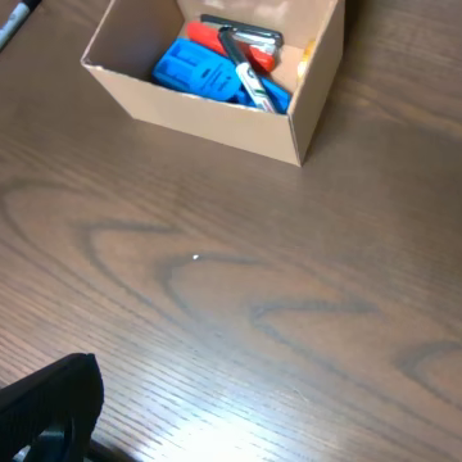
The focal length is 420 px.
(1) Compared with the jaws, is the box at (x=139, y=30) on the left or the right?
Solution: left
(2) wrist cam: the box above or below the jaws' center line, how far
Solution: 0.080 m up
(3) How far forward along the gripper's pointing direction does the box sit relative to the gripper's fingertips?
Solution: 0.377 m
